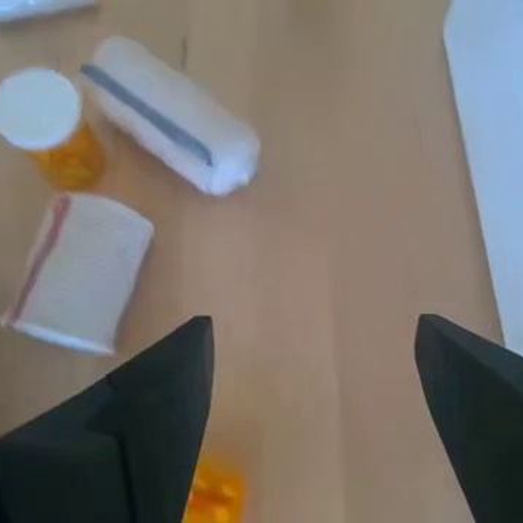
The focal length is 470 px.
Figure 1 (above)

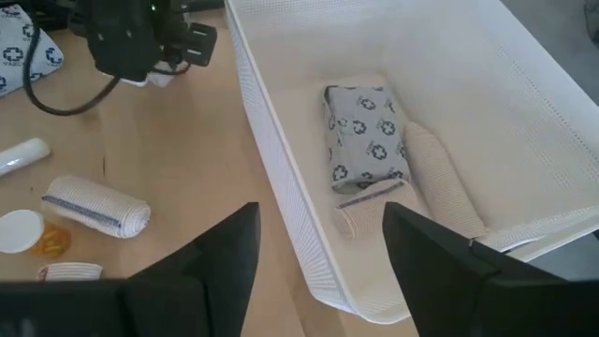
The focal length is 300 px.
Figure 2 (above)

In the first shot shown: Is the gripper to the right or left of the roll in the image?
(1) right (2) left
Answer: 1
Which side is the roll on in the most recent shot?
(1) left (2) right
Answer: 1
